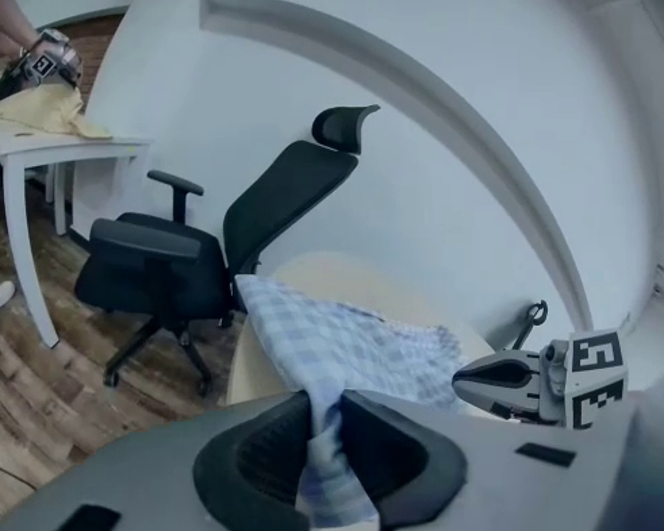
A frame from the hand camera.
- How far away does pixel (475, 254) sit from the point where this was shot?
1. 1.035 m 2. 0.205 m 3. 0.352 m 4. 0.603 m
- 1. 1.035 m
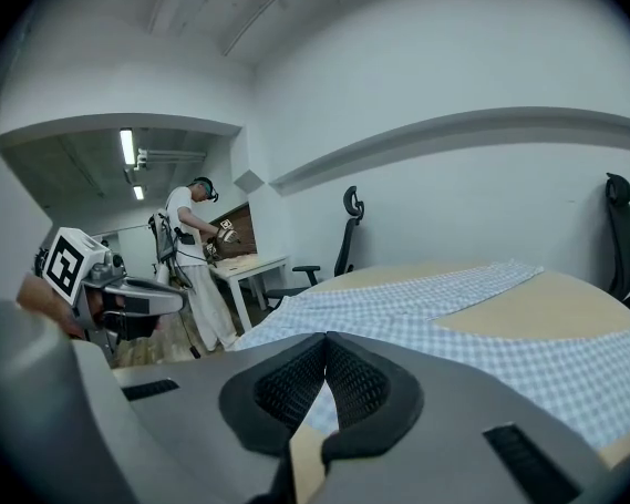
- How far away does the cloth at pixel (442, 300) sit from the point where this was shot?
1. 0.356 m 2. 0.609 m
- 1. 0.356 m
